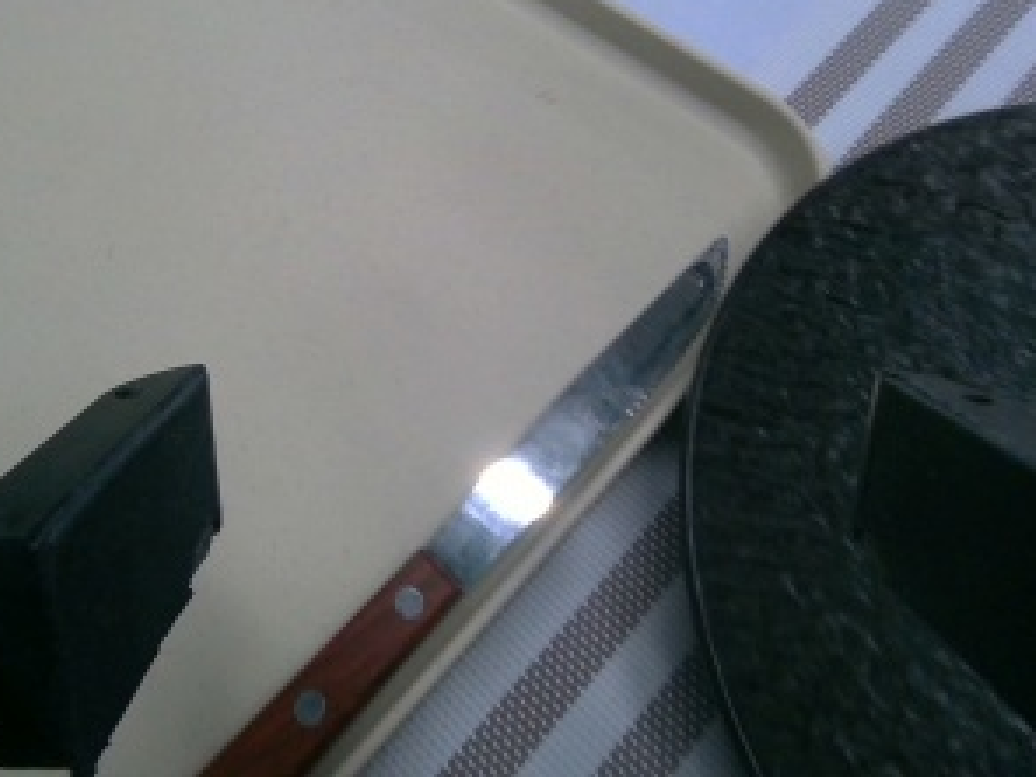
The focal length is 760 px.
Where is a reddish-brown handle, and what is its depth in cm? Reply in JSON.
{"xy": [309, 715], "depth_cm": 14.7}
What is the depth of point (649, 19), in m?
0.230
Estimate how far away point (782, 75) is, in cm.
21.9
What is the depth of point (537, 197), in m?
0.205
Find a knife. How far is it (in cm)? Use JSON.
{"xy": [523, 488], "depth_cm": 17.1}
